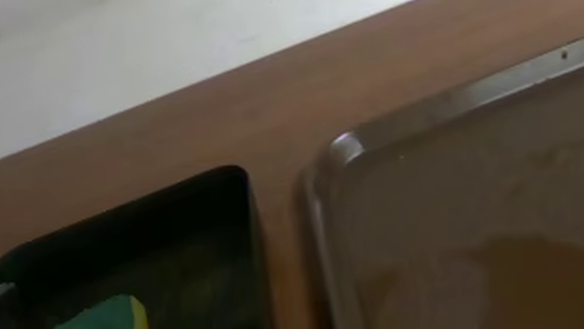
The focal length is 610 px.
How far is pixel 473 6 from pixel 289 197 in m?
0.273

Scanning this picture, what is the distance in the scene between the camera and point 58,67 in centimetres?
62.4

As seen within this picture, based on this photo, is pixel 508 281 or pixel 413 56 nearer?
pixel 508 281

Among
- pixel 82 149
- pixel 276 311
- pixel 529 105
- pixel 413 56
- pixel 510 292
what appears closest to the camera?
pixel 510 292

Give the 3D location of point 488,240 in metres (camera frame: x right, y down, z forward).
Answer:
(0.104, 0.040, 0.320)

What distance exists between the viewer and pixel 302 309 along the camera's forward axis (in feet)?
1.098

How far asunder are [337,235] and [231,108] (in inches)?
8.98

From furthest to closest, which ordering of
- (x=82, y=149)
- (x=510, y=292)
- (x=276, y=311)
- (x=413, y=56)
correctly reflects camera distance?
(x=82, y=149) → (x=413, y=56) → (x=276, y=311) → (x=510, y=292)

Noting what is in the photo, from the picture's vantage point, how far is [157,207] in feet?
1.334

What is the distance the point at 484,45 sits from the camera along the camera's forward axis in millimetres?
483

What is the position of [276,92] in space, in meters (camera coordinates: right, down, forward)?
(-0.014, -0.067, 0.554)

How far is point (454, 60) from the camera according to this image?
18.98 inches

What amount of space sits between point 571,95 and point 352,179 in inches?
6.13

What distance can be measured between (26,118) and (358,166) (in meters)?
0.406

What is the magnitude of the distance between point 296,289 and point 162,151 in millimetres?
240

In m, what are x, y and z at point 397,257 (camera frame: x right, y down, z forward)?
(0.058, 0.050, 0.335)

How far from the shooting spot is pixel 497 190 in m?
0.345

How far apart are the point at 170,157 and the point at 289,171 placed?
0.136 meters

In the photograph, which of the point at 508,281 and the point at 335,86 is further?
the point at 335,86

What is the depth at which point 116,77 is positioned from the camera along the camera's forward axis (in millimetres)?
634

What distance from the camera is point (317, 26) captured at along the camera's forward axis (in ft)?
2.033

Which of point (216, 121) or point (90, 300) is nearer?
point (90, 300)

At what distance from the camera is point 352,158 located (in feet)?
1.386
